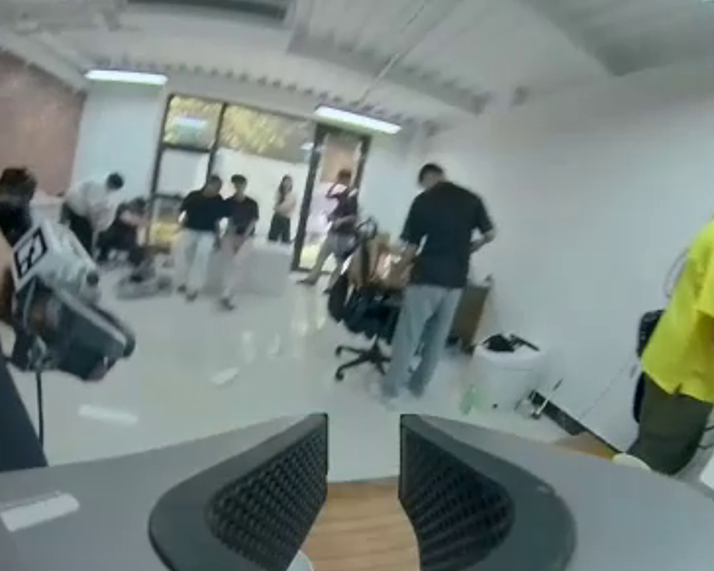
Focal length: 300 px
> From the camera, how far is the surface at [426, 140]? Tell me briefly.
Relative to the camera, the surface at [426, 140] sits at a depth of 491.6cm.
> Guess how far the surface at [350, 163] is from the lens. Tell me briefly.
Measured from the camera, the surface at [350, 163] is 510.1cm away.
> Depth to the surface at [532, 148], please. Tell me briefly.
Along the camera's viewing axis, the surface at [532, 148] is 252.8cm out.
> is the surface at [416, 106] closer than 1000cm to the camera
Yes
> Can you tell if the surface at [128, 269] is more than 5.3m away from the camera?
No
